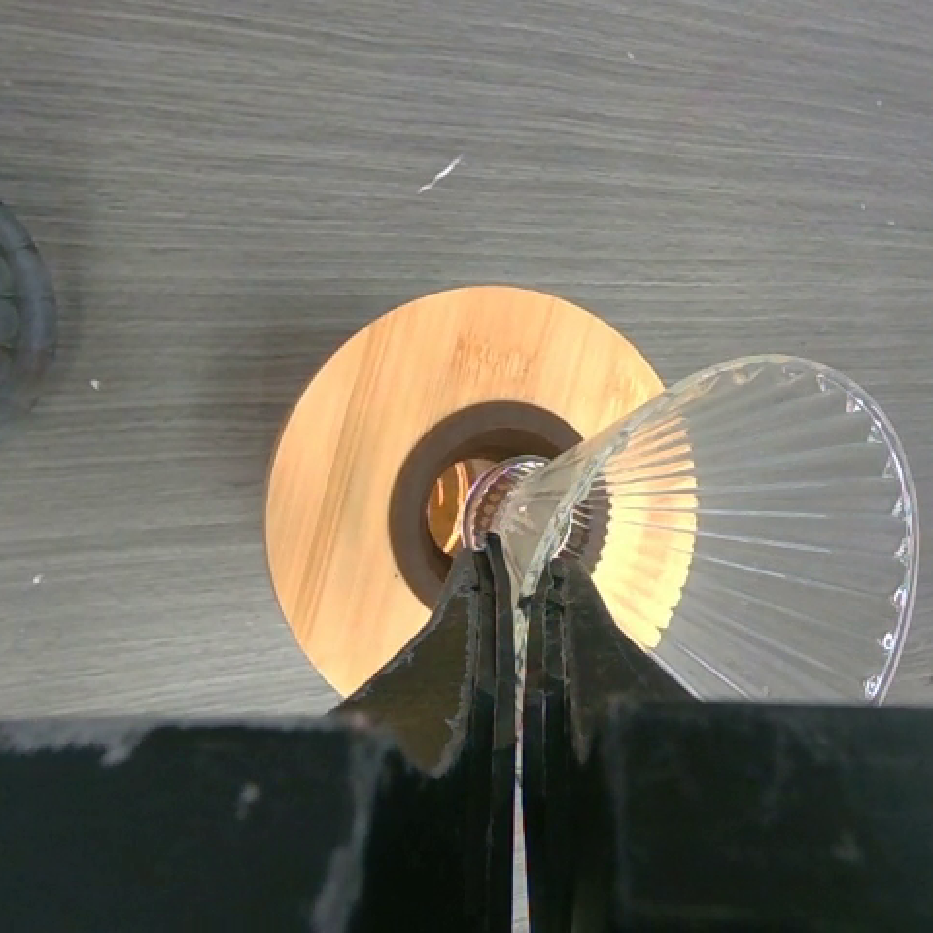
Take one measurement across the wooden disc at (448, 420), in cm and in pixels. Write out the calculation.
True span ≈ 10.4 cm
Edges: (276, 592), (567, 303)
Span in the image = √((567 − 276)² + (592 − 303)²) = 410 px
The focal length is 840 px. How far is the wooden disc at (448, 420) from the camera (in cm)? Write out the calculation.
Distance = focal length × true span / span in the image = 840 × 10.4 / 410 = 21.3 cm
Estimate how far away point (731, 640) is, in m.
0.207
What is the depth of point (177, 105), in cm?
31.2
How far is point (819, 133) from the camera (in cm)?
43.7
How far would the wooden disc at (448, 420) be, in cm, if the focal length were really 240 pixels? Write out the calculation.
Distance = focal length × true span / span in the image = 240 × 10.4 / 410 = 6.1 cm
